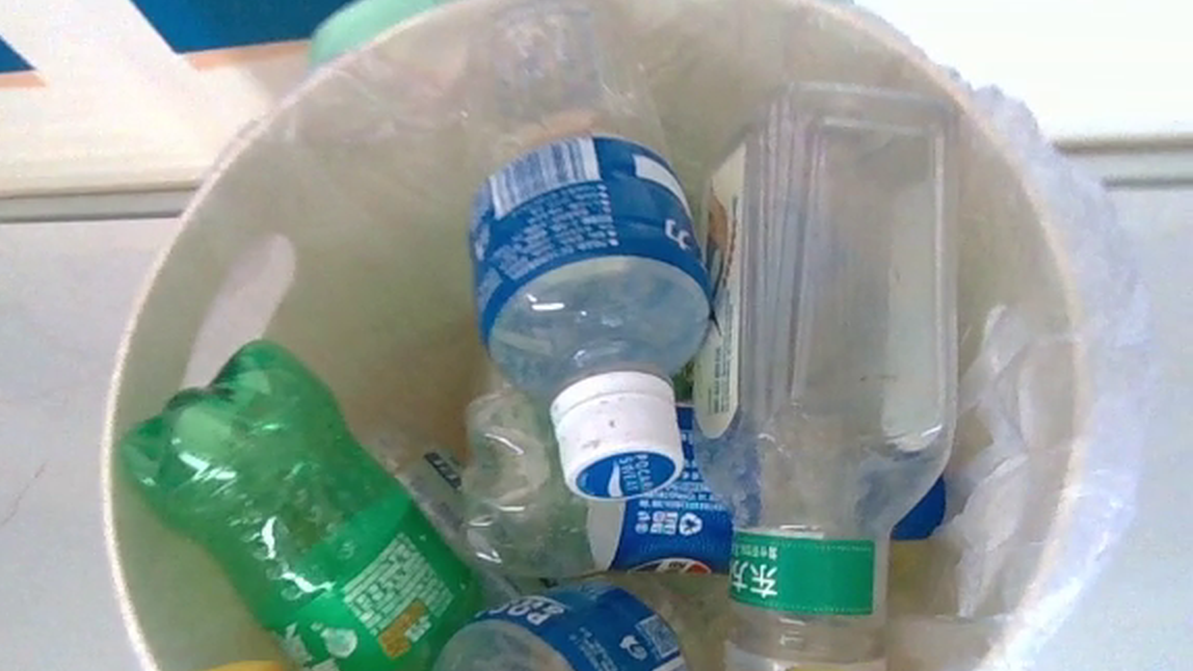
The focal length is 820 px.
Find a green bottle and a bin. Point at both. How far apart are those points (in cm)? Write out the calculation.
Green bottle: at (289, 516), depth: about 23.4 cm
Bin: at (350, 165), depth: about 29.1 cm
Difference across the image: about 11.8 cm
Depth difference = 29.1 - 23.4 = 5.7 cm
Straight-line distance = sqrt(difference across the image^2 + depth difference^2) = sqrt(11.8^2 + 5.7^2) = 13.1 cm
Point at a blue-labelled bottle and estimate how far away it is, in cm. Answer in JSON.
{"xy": [580, 277], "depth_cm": 19.9}
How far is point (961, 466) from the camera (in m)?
0.217
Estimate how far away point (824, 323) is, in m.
0.204
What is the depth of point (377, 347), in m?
0.360
